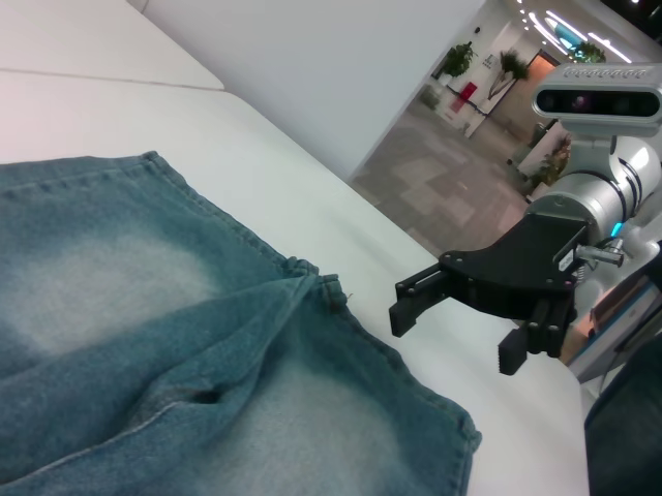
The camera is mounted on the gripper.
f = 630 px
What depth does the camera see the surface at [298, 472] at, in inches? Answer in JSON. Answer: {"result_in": 12.2}
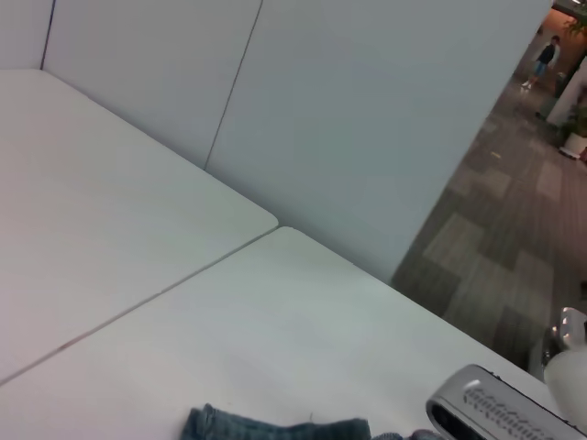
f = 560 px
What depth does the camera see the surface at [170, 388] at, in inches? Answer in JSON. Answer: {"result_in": 21.1}
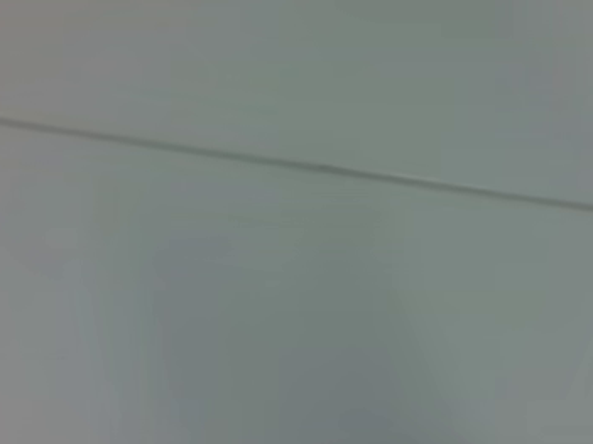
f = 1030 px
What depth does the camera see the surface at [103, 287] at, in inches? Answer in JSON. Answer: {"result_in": 11.5}
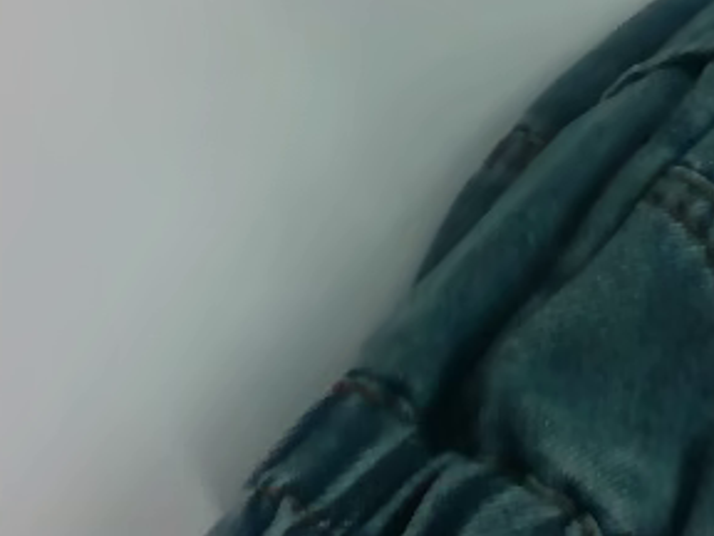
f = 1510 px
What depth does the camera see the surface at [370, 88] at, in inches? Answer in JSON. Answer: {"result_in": 11.2}
